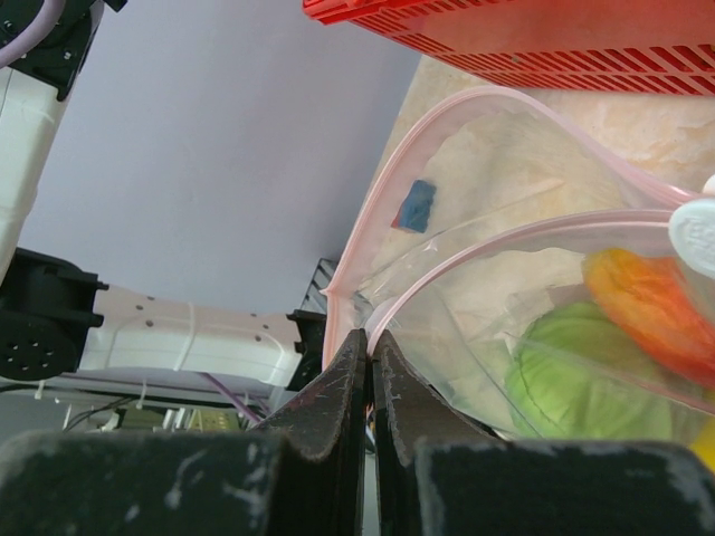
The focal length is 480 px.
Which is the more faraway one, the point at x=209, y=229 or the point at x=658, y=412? the point at x=209, y=229
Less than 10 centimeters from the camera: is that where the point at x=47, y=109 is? no
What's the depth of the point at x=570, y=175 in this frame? 44.6 centimeters
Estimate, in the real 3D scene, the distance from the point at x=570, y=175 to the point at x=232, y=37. 49.5 centimeters
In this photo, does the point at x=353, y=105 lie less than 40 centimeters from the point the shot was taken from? no
